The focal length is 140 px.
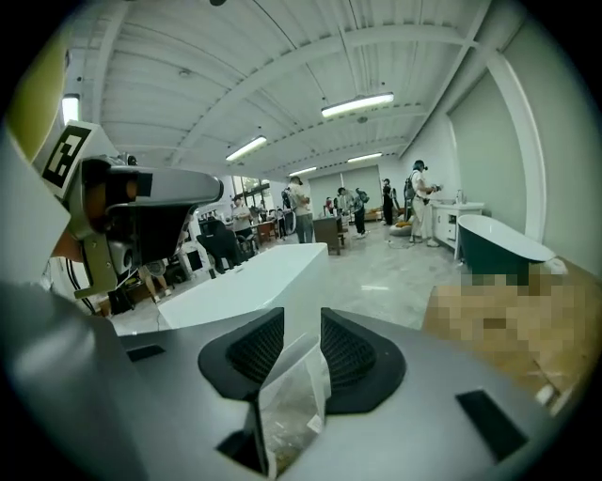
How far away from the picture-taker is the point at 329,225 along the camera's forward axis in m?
2.638

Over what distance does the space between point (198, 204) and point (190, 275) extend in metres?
3.426

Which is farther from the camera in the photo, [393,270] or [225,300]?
[393,270]

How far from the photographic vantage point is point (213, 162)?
3431mm

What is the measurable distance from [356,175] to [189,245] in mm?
5534

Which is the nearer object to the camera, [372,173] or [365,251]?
[365,251]

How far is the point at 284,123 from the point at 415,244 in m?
3.701

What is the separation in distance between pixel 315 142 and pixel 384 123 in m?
1.910

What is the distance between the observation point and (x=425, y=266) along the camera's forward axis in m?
1.617

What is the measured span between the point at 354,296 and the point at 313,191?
14.000 feet

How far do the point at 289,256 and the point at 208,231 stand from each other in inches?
38.48

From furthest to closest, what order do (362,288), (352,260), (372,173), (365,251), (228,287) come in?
(372,173) > (365,251) > (352,260) > (362,288) > (228,287)

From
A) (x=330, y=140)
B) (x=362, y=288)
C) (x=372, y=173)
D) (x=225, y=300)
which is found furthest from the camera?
(x=372, y=173)

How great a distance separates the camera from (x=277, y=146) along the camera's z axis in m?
3.458

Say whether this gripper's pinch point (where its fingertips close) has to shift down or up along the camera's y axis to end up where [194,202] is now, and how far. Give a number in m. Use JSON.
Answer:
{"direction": "up", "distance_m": 0.087}

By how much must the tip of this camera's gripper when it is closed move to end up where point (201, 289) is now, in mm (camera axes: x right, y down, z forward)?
(-717, 310, 770)

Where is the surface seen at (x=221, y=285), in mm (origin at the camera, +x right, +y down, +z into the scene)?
(-586, 331, 933)

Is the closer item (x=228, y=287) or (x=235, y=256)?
(x=228, y=287)

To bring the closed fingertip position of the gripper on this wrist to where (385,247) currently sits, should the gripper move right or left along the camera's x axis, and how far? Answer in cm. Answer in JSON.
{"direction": "right", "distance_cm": 169.1}

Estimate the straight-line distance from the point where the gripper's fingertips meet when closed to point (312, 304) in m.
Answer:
1.053

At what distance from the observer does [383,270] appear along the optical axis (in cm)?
182.4

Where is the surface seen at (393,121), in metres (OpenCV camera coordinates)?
(2.270, -2.933, 2.553)

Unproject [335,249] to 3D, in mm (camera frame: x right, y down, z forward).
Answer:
(665, 193, 2791)

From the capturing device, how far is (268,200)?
4.971 meters

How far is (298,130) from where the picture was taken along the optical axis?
2869 mm

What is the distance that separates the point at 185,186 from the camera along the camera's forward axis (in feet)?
0.323

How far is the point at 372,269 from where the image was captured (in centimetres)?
192.5
